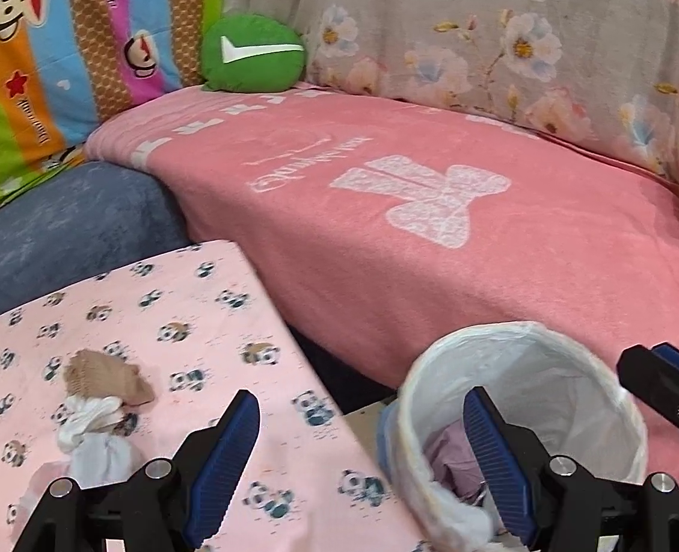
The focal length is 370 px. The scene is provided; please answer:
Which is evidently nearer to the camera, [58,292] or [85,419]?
[85,419]

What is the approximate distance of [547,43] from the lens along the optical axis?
2.134 feet

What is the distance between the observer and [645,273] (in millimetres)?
389

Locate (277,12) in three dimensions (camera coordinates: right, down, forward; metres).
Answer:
(-0.224, -0.898, 1.016)

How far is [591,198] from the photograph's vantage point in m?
0.55

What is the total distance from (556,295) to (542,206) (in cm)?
21.6

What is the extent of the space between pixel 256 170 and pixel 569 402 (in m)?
0.54

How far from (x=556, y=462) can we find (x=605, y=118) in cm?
94.0

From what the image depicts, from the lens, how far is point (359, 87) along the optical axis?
106.5 cm

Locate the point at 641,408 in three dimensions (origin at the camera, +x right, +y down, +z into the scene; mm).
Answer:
(334, 143, 290)

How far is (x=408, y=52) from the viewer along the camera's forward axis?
0.89 meters

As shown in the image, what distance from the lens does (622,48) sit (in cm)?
53.7

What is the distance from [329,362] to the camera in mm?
604

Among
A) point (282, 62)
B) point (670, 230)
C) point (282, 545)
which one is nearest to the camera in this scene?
point (282, 545)

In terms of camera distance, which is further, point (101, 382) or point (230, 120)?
point (230, 120)

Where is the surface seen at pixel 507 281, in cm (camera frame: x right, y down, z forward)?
(18.2, 0.4, 37.3)

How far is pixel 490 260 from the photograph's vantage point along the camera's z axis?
0.40 metres

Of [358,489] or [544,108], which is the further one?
[544,108]

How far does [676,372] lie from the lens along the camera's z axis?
8.9cm

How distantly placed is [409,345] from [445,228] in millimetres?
153

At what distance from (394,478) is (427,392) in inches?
4.31

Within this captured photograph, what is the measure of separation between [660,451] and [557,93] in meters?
0.81

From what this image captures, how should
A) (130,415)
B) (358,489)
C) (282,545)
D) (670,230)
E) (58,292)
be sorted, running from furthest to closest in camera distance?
1. (670,230)
2. (58,292)
3. (130,415)
4. (358,489)
5. (282,545)
